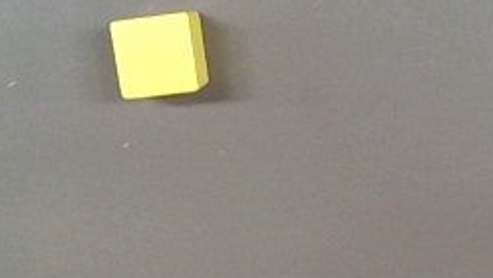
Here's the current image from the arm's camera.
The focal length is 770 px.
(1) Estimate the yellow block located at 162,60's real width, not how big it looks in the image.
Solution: 5.5 centimetres
